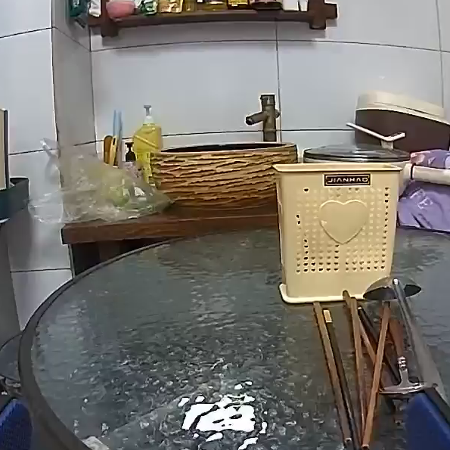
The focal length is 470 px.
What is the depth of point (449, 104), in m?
1.46
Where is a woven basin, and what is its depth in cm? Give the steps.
Position in the image: (211, 175)
Opposite edges: (223, 145), (225, 207)
Span in the image = sqrt((225 - 223)^2 + (207 - 145)^2) = 62 px
Physical span: about 14.9 cm
Distance from the camera = focal length * physical span / span in the image = 470 * 14.9 / 62 = 113.0 cm
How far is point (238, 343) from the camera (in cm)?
45.6
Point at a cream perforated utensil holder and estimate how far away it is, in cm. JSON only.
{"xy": [336, 210], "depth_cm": 50.9}
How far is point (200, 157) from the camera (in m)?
1.05
